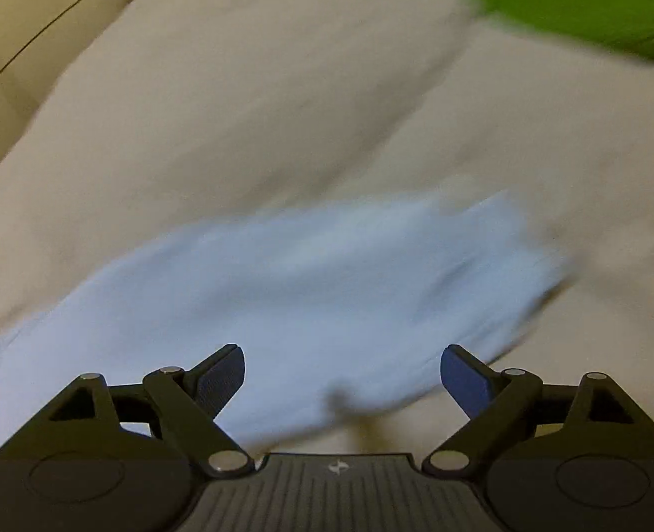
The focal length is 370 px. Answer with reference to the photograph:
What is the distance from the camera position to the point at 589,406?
0.065 meters

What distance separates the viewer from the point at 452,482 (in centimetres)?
5.0

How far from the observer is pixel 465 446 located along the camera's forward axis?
2.36 inches

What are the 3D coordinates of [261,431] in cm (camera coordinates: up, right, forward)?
(-10.3, -4.1, 21.2)

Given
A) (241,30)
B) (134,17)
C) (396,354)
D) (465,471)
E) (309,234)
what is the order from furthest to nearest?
(134,17) > (241,30) > (309,234) > (396,354) > (465,471)

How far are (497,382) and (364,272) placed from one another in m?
0.156

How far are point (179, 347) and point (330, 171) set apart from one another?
0.180 meters

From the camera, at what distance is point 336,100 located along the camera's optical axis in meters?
0.322

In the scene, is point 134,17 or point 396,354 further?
point 134,17

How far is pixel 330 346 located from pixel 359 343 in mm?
18

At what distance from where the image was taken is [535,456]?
51 mm

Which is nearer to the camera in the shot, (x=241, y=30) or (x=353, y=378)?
(x=353, y=378)

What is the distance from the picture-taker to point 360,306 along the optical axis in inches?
9.18

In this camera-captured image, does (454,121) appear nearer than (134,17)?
Yes

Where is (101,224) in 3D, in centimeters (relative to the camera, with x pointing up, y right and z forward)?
(4.2, -22.9, 32.4)

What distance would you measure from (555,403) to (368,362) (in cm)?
14.2

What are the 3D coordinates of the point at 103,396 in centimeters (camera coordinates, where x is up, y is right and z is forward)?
(-3.2, -5.6, 7.5)

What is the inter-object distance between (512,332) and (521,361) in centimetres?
1.9

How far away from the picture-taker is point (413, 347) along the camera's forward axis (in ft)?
0.682

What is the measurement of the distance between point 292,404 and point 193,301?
0.363 ft

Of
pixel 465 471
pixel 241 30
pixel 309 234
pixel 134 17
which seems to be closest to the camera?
pixel 465 471

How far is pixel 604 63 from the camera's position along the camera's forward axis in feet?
0.713

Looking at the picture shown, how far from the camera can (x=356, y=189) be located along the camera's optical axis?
0.277m
